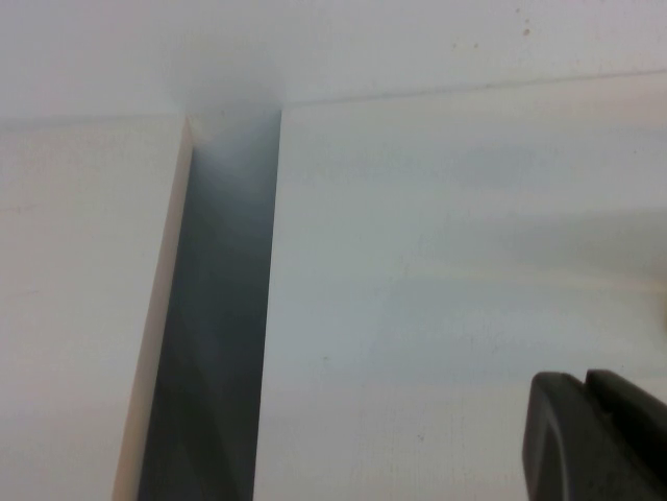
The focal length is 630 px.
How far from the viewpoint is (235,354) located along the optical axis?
77.4cm

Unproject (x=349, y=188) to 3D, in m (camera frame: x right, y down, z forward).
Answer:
(0.015, -0.051, 0.454)

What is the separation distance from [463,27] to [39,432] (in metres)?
0.430

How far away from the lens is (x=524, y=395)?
0.303 m

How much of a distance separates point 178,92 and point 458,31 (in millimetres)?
249

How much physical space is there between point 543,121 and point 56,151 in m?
0.405

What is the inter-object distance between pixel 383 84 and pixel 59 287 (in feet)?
1.040

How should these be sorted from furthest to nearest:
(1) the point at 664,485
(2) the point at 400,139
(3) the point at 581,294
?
(2) the point at 400,139, (3) the point at 581,294, (1) the point at 664,485

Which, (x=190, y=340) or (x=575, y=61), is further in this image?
(x=190, y=340)

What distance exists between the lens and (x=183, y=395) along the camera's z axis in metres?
0.767

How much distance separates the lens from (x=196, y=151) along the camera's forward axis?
1.977 feet

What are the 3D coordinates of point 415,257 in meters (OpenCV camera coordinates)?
(0.053, -0.001, 0.389)

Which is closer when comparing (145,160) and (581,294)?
(581,294)

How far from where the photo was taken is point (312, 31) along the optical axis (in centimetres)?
52.8

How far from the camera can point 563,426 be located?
0.090 m

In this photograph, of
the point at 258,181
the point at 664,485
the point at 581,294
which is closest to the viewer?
the point at 664,485

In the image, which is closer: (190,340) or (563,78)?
(563,78)

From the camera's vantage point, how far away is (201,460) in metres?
0.778

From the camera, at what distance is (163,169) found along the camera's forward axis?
1.669ft

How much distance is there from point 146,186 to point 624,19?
412mm

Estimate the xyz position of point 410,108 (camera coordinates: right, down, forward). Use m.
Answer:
(0.069, -0.129, 0.538)

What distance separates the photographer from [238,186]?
2.052ft

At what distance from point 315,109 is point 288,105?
0.096 ft
